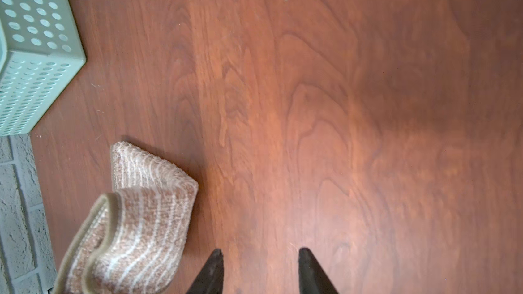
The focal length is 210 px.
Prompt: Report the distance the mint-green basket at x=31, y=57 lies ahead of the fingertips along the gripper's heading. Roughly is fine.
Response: approximately 213 mm

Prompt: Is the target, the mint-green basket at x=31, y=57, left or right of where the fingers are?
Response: left

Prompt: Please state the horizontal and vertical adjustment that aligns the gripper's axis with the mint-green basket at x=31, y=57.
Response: left: 295 mm, up: 63 mm

